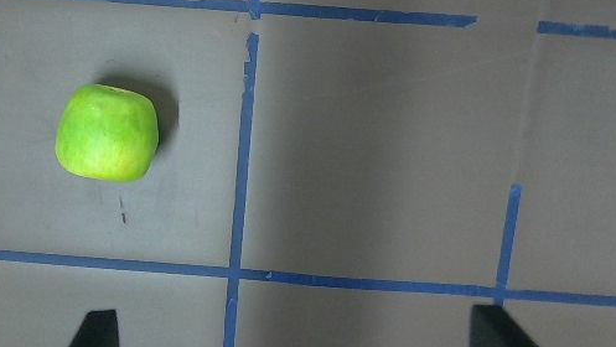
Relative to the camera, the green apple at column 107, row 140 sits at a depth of 43.1 centimeters.
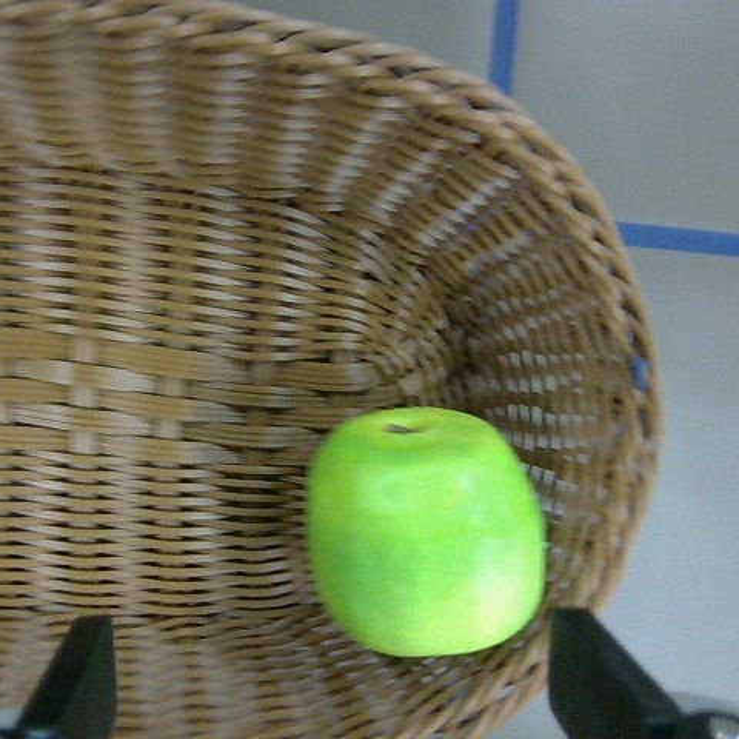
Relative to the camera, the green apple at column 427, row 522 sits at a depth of 21.9 centimeters.
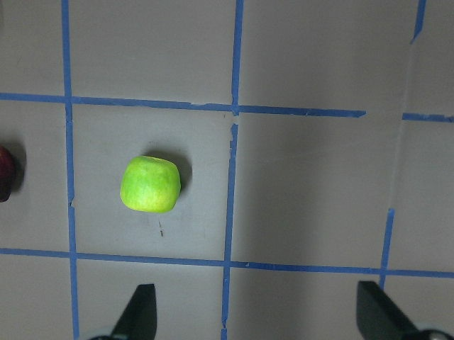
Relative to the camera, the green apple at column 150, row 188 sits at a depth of 42.0 centimeters.
